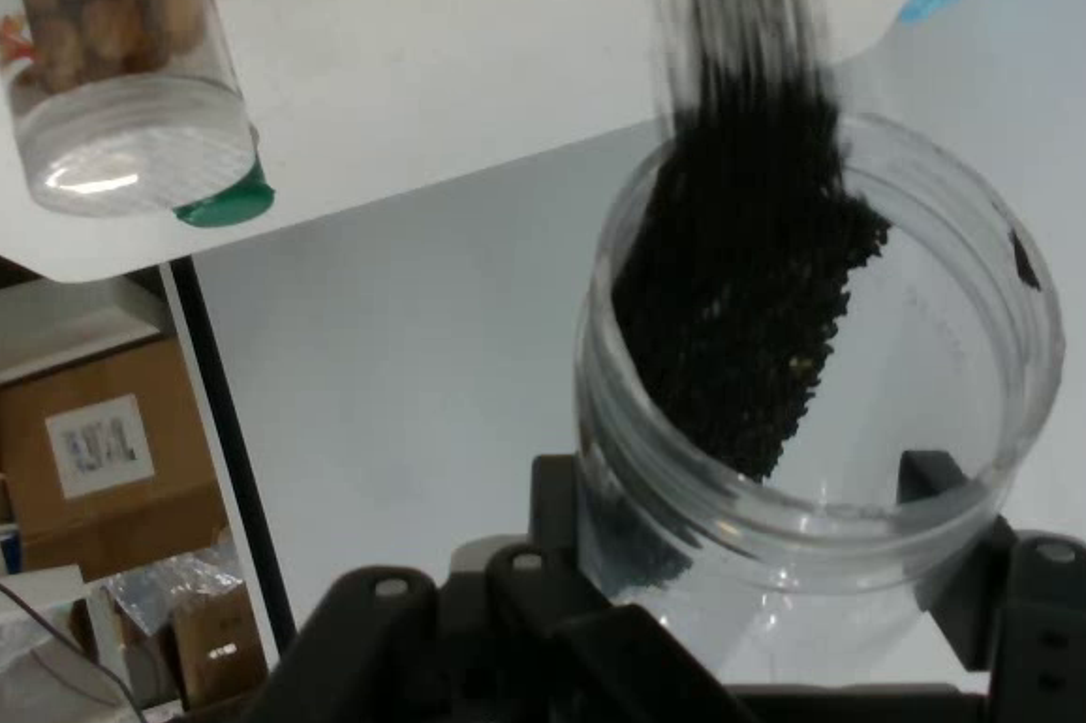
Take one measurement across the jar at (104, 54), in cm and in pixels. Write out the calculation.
Real span ≈ 6.3 cm
Edge pixels: (3, 80), (218, 26)
Span in pixels = √((218 - 3)² + (80 - 26)²) = 222 px
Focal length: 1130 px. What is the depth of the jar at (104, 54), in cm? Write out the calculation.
Depth = focal length · real span / span in pixels = 1130 · 6.3 / 222 = 32.1 cm
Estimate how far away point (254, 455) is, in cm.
106.4
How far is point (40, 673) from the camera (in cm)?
233.8
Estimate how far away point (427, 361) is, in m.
1.042
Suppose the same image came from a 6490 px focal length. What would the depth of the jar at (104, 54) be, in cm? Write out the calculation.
Depth = focal length · real span / span in pixels = 6490 · 6.3 / 222 = 184.2 cm
